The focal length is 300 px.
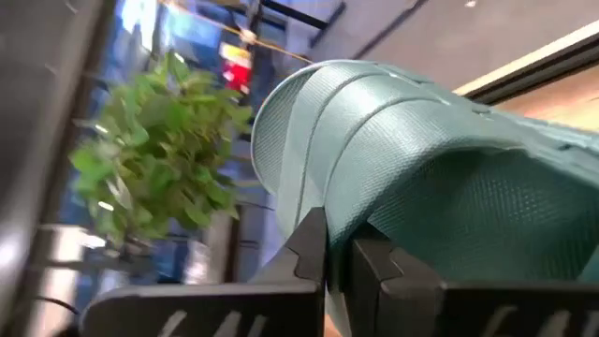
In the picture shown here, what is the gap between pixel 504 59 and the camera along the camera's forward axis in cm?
136.5

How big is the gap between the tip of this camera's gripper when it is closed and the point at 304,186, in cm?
1.8

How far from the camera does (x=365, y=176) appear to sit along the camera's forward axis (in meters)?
0.086

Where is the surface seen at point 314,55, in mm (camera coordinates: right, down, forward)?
(95, -1365, 3648)

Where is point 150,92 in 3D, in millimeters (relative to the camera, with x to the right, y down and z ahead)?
(-159, -79, 308)

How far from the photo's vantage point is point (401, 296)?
0.051m

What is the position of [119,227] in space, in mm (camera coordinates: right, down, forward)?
(-213, 66, 345)

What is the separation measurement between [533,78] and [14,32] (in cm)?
427.3

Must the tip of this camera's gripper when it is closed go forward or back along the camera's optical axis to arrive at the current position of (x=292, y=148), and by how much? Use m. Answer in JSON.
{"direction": "forward", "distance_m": 0.018}

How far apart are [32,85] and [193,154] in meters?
3.753

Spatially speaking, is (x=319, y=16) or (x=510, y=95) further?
(x=319, y=16)

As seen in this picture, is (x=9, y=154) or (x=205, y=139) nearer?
(x=205, y=139)

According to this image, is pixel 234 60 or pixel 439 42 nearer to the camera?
pixel 439 42

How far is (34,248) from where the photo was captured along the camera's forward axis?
279.8 cm

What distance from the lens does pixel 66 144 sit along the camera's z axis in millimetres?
3052

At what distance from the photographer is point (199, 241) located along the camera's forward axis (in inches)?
56.08

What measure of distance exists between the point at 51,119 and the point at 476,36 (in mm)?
3702

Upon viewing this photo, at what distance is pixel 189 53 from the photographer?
3.840 meters

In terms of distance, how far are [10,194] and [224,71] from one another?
226.1 centimetres

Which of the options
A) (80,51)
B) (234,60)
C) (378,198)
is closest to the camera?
(378,198)

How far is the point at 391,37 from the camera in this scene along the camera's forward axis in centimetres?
225.3

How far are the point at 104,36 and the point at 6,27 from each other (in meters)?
0.794

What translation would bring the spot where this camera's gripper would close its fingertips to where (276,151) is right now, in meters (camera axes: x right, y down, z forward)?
(-0.024, -0.027, 0.033)

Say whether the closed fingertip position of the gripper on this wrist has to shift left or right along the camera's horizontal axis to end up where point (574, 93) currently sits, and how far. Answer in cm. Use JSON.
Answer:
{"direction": "right", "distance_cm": 25.1}

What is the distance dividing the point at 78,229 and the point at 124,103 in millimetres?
3408

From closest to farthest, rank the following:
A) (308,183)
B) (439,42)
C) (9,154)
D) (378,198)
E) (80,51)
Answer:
(378,198) → (308,183) → (439,42) → (9,154) → (80,51)

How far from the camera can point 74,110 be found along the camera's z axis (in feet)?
10.288
